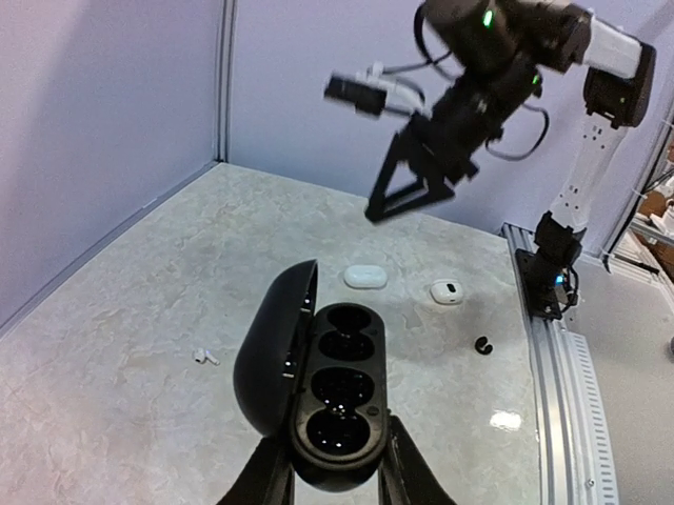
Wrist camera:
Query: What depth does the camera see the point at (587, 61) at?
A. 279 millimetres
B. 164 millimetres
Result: A.
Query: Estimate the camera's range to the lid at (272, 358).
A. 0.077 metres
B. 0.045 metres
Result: A.
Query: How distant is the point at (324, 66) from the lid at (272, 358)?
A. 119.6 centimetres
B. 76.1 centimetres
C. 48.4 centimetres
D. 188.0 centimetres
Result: B.
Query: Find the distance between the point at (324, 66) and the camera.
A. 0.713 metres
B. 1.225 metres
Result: A.
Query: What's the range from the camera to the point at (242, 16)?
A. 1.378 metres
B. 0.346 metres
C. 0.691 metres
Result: C.
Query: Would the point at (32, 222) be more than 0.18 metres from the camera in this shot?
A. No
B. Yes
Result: B.
